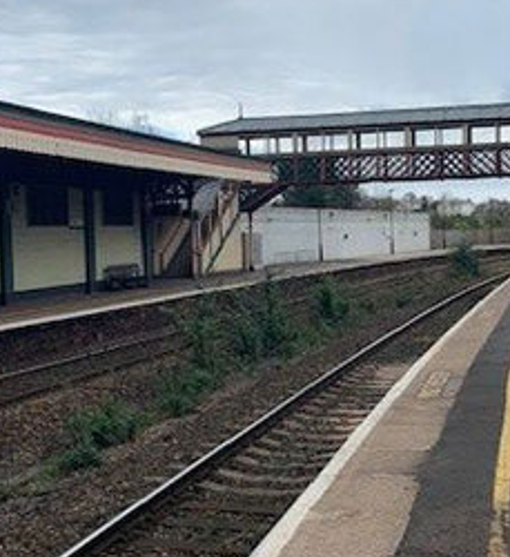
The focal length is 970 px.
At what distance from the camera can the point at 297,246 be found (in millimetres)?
53457

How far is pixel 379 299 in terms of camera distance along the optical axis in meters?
33.2

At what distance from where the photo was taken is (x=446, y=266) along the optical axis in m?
54.2

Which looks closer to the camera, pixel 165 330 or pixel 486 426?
pixel 486 426

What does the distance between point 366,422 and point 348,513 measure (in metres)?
3.70

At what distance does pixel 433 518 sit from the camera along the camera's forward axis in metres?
7.31

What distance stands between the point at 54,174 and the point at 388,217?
132 ft

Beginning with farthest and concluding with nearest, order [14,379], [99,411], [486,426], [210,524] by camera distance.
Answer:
[14,379], [99,411], [486,426], [210,524]

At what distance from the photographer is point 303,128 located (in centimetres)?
5109

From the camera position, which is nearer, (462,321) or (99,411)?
(99,411)

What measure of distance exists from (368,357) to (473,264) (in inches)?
1151

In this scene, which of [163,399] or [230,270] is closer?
[163,399]

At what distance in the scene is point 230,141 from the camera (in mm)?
52278

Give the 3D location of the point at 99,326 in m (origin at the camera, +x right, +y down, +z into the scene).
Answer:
(-3.79, 1.16, 24.04)

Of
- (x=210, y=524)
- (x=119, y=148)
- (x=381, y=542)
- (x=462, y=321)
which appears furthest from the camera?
(x=119, y=148)

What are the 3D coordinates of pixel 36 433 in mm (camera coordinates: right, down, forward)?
(-3015, 2143, 13729)

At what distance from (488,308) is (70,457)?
17343 mm

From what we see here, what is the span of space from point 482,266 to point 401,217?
14149 mm

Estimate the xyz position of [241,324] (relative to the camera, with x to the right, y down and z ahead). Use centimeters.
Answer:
(-27, 96, 2066)

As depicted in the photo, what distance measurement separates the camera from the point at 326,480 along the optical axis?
8.60 m

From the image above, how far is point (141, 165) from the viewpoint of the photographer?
2914cm

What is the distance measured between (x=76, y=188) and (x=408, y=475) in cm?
2378

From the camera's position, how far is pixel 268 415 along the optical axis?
11.9 m
